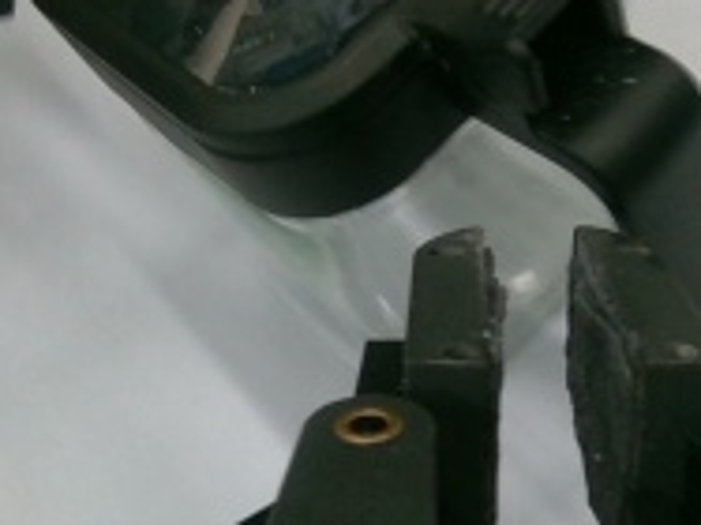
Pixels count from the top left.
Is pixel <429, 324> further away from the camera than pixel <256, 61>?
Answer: no
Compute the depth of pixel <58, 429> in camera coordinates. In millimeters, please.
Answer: 193 millimetres
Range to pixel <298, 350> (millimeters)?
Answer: 181 millimetres
